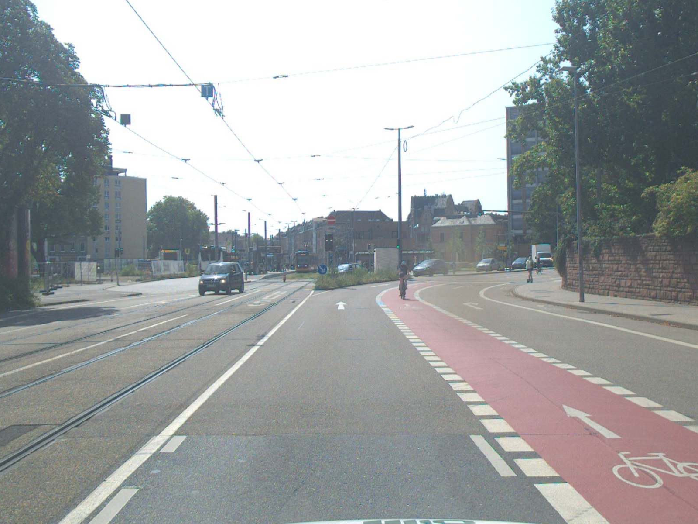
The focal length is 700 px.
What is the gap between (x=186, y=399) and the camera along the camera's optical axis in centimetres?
816

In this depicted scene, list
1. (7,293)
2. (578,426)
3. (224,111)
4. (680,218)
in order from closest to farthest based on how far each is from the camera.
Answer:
(578,426) → (224,111) → (680,218) → (7,293)

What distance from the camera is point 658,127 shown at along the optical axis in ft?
93.8

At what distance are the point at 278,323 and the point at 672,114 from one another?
21237 mm

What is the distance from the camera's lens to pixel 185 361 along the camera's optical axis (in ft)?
38.2

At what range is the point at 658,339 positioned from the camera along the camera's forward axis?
14.6 meters

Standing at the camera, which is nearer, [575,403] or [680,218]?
[575,403]

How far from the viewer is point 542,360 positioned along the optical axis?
10.8 meters

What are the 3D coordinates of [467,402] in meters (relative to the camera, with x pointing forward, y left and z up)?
(7.69, -1.30, -1.47)

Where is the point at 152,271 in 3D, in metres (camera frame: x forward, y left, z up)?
(76.45, 20.96, -0.95)

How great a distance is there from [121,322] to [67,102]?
11584 millimetres

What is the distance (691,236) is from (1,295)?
81.6 feet

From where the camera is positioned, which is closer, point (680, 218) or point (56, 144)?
point (680, 218)

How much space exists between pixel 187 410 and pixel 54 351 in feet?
22.8

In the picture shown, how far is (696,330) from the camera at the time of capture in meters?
16.1

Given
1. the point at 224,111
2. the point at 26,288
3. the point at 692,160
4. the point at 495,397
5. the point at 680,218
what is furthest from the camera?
the point at 26,288

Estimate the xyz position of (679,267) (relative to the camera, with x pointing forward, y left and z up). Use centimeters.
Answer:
(2335, -1120, -17)

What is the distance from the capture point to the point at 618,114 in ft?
95.6

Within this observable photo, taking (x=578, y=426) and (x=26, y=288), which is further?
(x=26, y=288)

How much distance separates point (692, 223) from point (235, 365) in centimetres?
1742

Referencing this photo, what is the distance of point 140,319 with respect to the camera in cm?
2125

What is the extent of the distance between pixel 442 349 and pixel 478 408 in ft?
17.3

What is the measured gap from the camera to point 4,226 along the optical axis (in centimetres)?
2916
